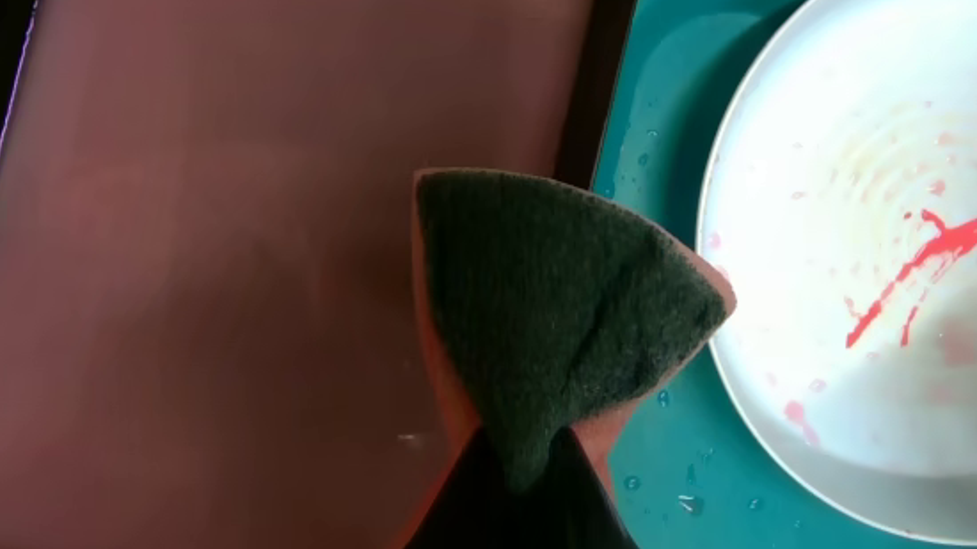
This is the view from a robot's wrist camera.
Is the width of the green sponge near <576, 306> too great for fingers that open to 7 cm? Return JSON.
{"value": false}
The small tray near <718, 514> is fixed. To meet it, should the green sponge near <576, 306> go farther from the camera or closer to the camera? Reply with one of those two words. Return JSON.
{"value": "farther"}
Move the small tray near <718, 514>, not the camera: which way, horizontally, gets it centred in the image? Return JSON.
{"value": "left"}
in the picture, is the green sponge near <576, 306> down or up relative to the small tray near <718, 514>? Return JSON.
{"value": "up"}
